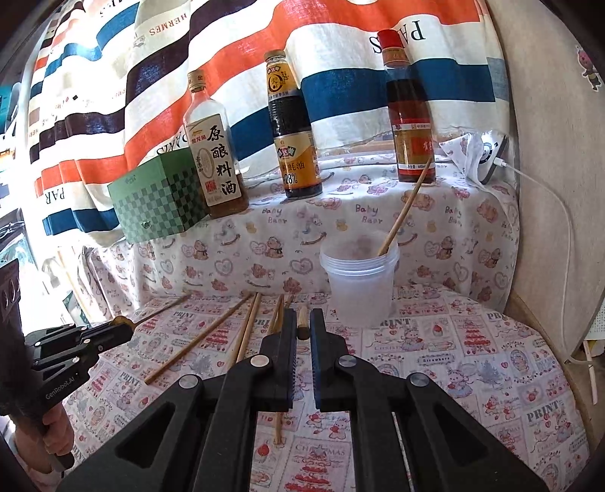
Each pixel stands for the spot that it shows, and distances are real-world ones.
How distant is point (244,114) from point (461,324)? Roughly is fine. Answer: Roughly 0.45 metres in a straight line.
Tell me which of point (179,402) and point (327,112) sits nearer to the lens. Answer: Point (179,402) is closer to the camera.
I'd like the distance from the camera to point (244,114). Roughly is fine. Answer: Looks like 0.33 metres.
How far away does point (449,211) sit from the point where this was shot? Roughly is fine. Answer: 0.28 metres from the camera.
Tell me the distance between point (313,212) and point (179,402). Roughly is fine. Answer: I'd say 0.29 metres.
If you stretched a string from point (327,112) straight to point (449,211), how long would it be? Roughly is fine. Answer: About 0.22 metres.
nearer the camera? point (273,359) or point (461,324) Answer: Point (273,359) is closer.
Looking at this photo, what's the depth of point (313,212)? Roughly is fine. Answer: It's roughly 0.32 metres from the lens.
